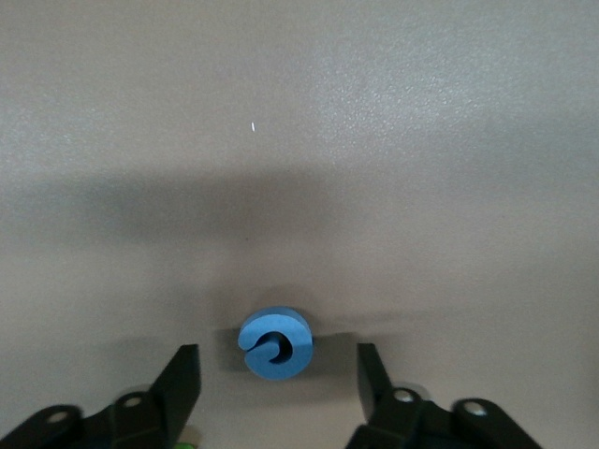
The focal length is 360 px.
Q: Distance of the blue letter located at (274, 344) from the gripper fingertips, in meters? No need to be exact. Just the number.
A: 0.01
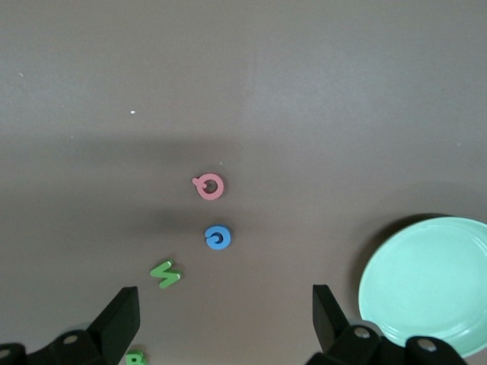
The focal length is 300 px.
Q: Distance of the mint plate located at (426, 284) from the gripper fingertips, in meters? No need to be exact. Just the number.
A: 0.34
